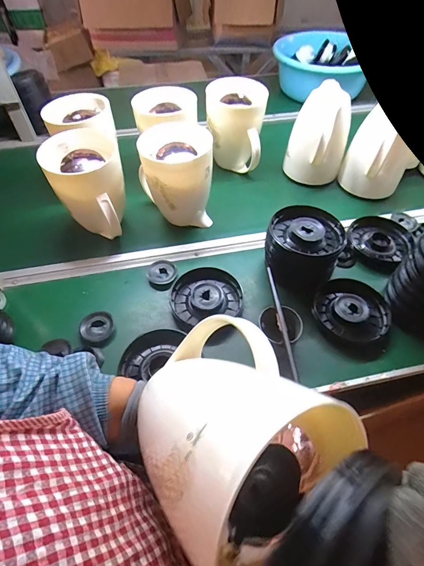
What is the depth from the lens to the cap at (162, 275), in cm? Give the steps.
Edge pixels: (147, 275), (177, 275)
True size across the view ≈ 6.3 cm
Size in the image = 177 - 147 = 30 px
Focal length ≈ 320 px
Distance = focal length · true size / size in the image = 320 · 6.3 / 30 = 67.2 cm
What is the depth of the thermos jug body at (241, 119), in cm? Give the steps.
Edge pixels: (239, 76), (226, 170)
True size across the view ≈ 24.2 cm
Size in the image = √((239 - 226)² + (170 - 76)²) = 95 px
Distance = focal length · true size / size in the image = 320 · 24.2 / 95 = 81.5 cm
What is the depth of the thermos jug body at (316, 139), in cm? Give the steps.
Edge pixels: (334, 79), (306, 185)
True size across the view ≈ 27.1 cm
Size in the image = √((334 - 306)² + (185 - 79)²) = 110 px
Distance = focal length · true size / size in the image = 320 · 27.1 / 110 = 78.8 cm
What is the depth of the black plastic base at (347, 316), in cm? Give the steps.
Edge pixels: (311, 312), (390, 313)
True size across the view ≈ 14.9 cm
Size in the image = √((390 - 311)² + (313 - 312)²) = 79 px
Distance = focal length · true size / size in the image = 320 · 14.9 / 79 = 60.4 cm
